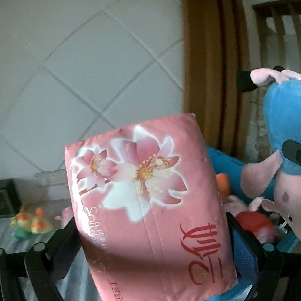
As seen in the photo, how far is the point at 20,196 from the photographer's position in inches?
27.70

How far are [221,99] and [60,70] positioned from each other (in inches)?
33.99

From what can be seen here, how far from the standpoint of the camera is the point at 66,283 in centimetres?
34.7

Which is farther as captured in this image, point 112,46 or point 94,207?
point 112,46

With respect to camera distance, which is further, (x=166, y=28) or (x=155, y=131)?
(x=166, y=28)

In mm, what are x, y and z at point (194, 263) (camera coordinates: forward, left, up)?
(74, -24, -62)

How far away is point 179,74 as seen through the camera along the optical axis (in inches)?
34.48

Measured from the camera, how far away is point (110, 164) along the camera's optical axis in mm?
94

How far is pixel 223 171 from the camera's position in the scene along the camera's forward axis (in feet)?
2.02

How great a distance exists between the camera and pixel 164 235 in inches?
3.15

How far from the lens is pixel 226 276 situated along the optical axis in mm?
70

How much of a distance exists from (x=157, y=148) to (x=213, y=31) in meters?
0.99

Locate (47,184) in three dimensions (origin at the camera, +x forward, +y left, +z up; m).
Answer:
(0.757, 0.558, -0.172)

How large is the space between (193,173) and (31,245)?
72.6cm

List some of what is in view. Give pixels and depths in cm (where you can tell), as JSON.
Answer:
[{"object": "blue-and-pink plush pig", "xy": [299, 113]}, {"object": "blue bin", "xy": [229, 164], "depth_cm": 58.8}, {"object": "pink tissue pack", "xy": [150, 212], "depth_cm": 8.4}, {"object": "small green-and-yellow toy", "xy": [30, 223], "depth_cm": 50.3}, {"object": "white tiled wall", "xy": [58, 77], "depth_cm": 65.6}]

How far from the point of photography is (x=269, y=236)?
0.23 meters

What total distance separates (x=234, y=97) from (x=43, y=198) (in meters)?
1.25

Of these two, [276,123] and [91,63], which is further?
[91,63]
